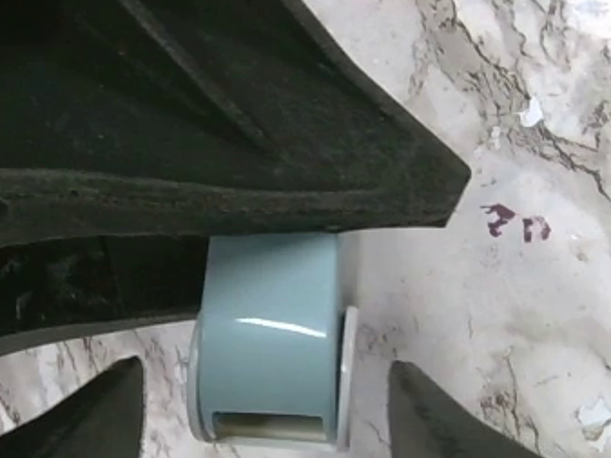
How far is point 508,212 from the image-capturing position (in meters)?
0.223

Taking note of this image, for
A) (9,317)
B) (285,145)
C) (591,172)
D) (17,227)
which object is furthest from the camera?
(591,172)

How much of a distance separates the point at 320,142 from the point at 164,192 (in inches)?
1.15

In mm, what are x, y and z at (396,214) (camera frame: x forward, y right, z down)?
(119, 15, -2)

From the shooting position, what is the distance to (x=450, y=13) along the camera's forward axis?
240 millimetres

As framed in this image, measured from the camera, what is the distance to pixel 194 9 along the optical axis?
11.8 cm

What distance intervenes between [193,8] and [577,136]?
0.143 m

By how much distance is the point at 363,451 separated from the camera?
0.227m

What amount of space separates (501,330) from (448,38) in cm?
9.6

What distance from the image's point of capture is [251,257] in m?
0.118

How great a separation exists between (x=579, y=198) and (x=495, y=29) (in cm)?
6.1

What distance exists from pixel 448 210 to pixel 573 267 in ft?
0.347

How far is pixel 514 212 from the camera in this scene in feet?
0.729

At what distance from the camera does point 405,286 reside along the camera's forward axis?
23.1 centimetres

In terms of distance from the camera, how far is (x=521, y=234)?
22.1cm

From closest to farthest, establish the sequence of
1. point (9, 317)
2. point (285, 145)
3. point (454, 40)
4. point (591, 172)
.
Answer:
point (285, 145) < point (9, 317) < point (591, 172) < point (454, 40)

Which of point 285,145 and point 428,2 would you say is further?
point 428,2

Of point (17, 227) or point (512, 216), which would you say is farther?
point (512, 216)

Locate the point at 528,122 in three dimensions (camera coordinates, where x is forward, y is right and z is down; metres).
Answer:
(0.225, 0.069, -0.033)

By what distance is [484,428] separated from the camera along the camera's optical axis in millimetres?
104

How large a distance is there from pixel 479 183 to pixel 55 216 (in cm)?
16.1

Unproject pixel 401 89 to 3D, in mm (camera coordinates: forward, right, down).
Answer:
(241, 32, -46)

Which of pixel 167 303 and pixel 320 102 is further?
pixel 167 303
